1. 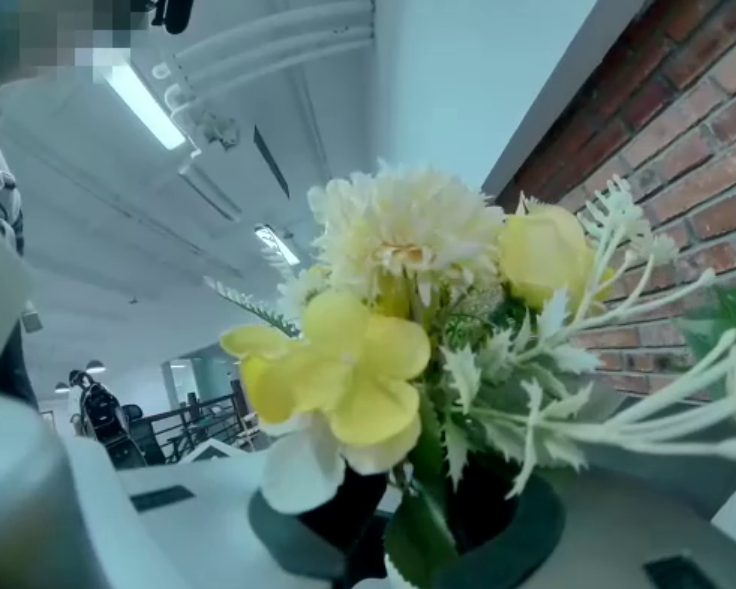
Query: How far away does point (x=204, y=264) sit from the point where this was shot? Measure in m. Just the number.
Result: 4.06
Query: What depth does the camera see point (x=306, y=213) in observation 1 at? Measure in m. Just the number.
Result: 3.33
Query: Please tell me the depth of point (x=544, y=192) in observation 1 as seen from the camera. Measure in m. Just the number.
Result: 0.49
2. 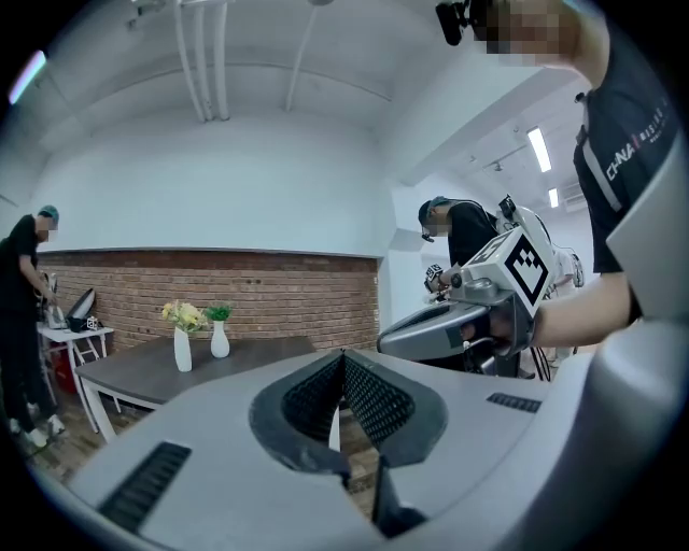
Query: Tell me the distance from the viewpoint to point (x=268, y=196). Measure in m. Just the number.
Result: 1.15
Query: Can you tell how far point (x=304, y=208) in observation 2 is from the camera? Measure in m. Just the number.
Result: 1.24
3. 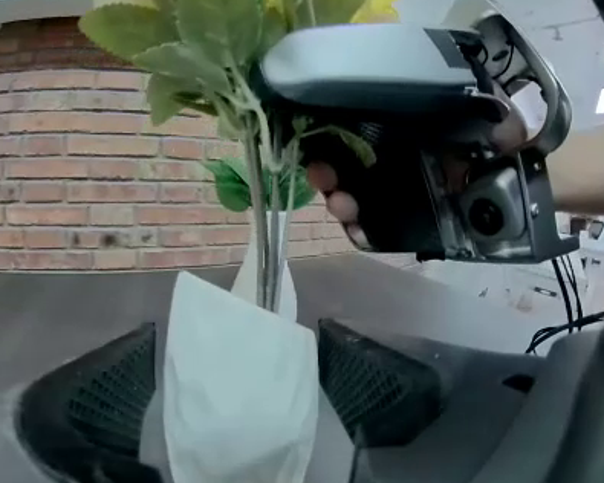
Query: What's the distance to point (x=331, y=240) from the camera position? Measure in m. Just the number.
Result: 0.87
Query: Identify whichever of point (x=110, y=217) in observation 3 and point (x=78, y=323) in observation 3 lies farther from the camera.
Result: point (x=110, y=217) in observation 3
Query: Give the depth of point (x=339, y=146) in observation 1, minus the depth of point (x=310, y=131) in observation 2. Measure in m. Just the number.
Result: 0.93
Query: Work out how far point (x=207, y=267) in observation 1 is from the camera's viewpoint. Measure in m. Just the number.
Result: 4.21
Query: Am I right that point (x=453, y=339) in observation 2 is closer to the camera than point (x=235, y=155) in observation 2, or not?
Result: Yes.
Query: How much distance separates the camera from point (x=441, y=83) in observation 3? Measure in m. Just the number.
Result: 0.08
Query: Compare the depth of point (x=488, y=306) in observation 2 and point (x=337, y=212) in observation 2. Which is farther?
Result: point (x=337, y=212) in observation 2
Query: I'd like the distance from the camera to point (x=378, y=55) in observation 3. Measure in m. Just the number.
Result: 0.08
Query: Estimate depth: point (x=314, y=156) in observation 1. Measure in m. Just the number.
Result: 2.44
